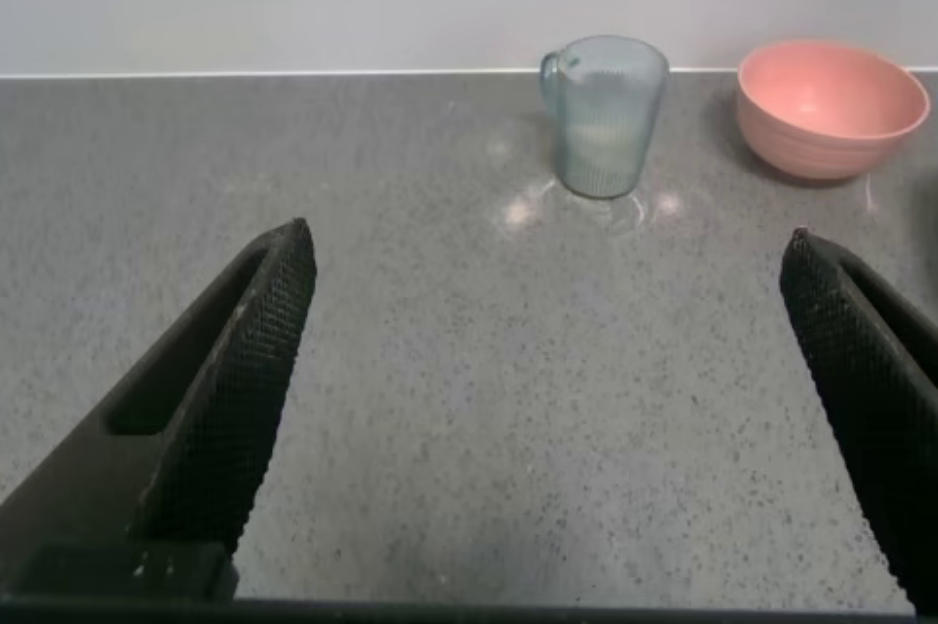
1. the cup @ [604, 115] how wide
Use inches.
Close to 3.5 inches.
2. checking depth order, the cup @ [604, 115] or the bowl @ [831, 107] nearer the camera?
Pretty sure it's the cup.
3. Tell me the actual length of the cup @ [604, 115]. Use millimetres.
It measures roughly 127 millimetres.
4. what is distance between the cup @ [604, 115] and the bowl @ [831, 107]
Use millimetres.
They're about 242 millimetres apart.
